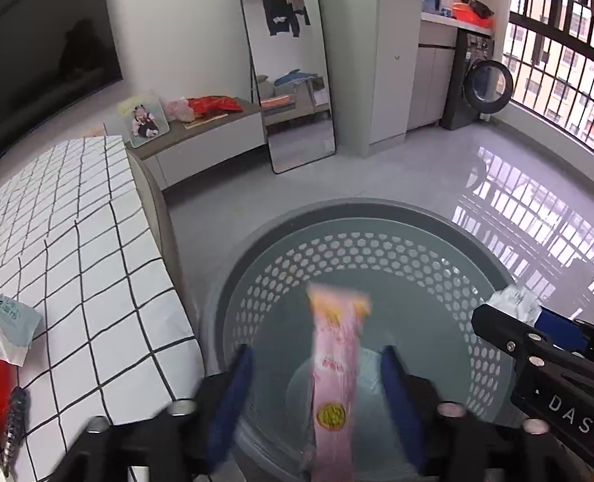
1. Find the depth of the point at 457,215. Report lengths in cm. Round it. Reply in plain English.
The point at 457,215 lies at roughly 131 cm from the camera.
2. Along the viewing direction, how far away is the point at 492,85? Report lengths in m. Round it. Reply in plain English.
From the viewpoint of this photo, the point at 492,85 is 1.80 m away.
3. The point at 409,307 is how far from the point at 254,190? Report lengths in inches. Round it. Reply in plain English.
The point at 254,190 and the point at 409,307 are 49 in apart.
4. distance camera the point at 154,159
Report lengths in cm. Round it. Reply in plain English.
From where the picture was taken, the point at 154,159 is about 117 cm away.
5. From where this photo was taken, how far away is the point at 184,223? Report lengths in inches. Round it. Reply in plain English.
The point at 184,223 is at a depth of 53 in.
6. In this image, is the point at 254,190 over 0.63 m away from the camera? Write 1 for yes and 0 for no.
1
